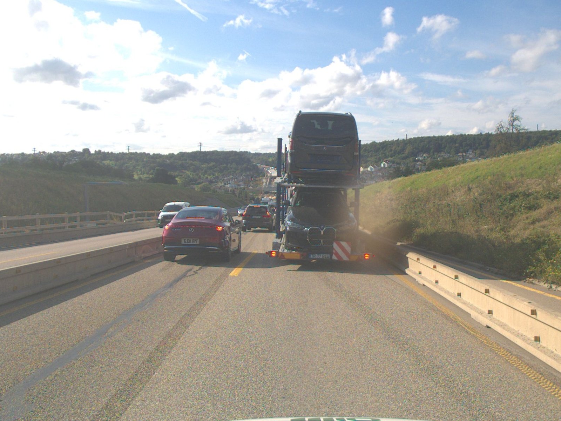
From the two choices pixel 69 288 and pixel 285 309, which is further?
pixel 69 288

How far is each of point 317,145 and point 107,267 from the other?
18.8 ft

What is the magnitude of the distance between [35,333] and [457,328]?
5130 mm

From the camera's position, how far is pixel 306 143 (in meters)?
14.1

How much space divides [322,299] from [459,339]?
329 centimetres

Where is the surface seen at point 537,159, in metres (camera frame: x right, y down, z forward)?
(18.61, -3.49, 40.17)

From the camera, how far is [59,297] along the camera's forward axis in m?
9.63

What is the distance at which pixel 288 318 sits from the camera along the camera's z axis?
785 centimetres

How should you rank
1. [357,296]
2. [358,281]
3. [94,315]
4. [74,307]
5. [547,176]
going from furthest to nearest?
[547,176]
[358,281]
[357,296]
[74,307]
[94,315]

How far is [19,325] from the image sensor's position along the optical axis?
725cm

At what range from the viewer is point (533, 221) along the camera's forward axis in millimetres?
22136

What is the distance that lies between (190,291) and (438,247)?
11137 mm

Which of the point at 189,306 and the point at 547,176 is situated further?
the point at 547,176

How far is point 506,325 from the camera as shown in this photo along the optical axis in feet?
22.3

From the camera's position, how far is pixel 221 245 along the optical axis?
1472cm

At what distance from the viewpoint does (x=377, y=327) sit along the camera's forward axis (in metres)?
7.30

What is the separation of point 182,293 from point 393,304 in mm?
3654

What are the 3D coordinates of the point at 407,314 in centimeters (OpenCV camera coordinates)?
(185, 144, 817)

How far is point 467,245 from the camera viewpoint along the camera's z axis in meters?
16.9

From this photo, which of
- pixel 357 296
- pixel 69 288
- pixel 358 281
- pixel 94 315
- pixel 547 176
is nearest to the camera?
pixel 94 315

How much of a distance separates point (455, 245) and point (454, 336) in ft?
37.0

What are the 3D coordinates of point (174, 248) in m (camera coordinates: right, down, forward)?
(-2.67, 0.91, 14.44)

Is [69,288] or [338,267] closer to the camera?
[69,288]
